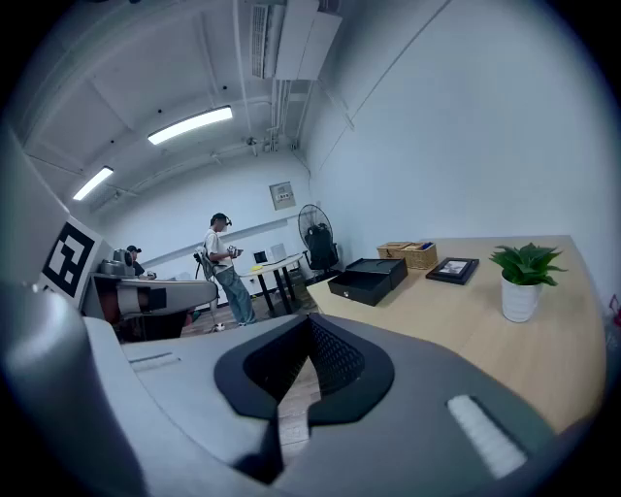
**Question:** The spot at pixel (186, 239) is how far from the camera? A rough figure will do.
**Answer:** 252 cm

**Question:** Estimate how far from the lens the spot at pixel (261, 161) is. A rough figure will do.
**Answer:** 281 cm

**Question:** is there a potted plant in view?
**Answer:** Yes, there's a green leafy plant in a white pot.

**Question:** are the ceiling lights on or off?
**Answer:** They're on.

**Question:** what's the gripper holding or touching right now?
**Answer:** It doesn't appear to be holding or touching anything.

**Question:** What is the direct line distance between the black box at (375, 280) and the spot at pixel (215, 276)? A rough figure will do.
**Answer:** 184 cm

